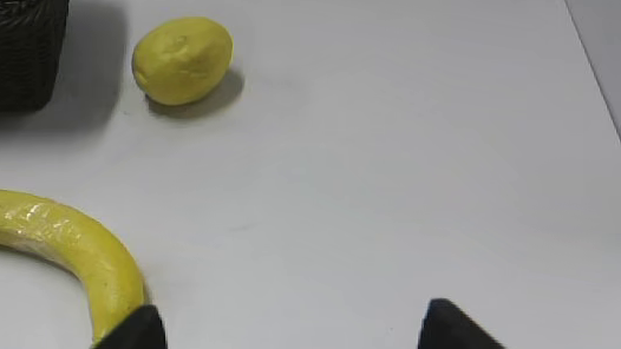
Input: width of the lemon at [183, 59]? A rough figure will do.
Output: That'd be about 8 cm.
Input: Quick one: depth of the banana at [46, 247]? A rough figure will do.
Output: That's 38 cm.
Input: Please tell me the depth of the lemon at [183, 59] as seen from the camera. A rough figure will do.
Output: It's roughly 47 cm from the lens.
